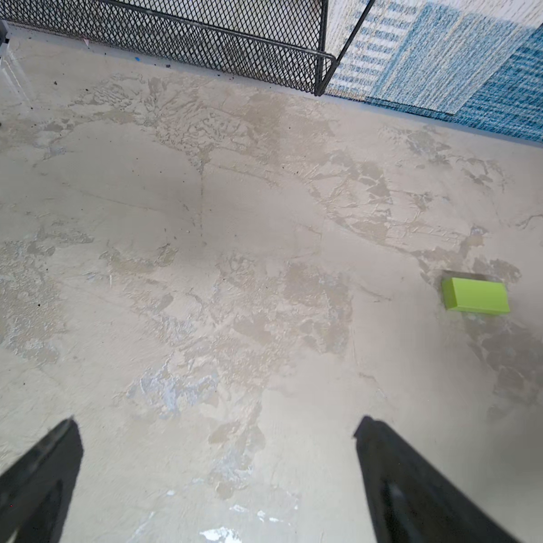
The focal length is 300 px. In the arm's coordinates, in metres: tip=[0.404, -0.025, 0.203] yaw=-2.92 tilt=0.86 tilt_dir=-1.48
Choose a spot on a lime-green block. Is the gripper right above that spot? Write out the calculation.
Lime-green block: at (480, 297)
Going straight down, the gripper lands at: (202, 411)
Error right in the picture ~ 0.282 m
Error up in the picture ~ 0.097 m
Picture right, in the arm's axes = (cos(yaw), sin(yaw)) = (cos(-2.92), sin(-2.92)) = (-0.976, -0.220)
Picture up, in the arm's axes = (-sin(yaw), cos(yaw)) = (0.220, -0.976)
Move = error right * picture right + error up * picture up = 0.282 * (-0.976, -0.220) + 0.097 * (0.220, -0.976) = (-0.254, -0.157) m
Target = tip + move = (0.404, -0.025) + (-0.254, -0.157) = (0.150, -0.182) m
Distance to move = sqrt((-0.254)**2 + (-0.157)**2) = 0.299 m
Lined up (within 0.02 m)? 0.299 >= 0.02, so no
